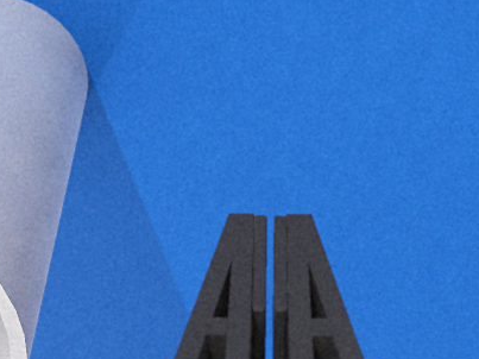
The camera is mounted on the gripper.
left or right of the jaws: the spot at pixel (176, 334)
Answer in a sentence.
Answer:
Compared with the jaws, the spot at pixel (176, 334) is off to the left.
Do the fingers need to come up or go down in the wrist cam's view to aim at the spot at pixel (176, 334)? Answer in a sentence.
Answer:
In the wrist camera image, pointing straight at the spot at pixel (176, 334) requires the gripper to move down.
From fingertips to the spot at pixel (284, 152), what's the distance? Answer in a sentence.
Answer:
Right now, the spot at pixel (284, 152) is 4.7 inches from the gripper tips.
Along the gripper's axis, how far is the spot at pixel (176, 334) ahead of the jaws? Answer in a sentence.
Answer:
Along the tool axis, the spot at pixel (176, 334) sits beyond the tool tip by 4.2 inches.
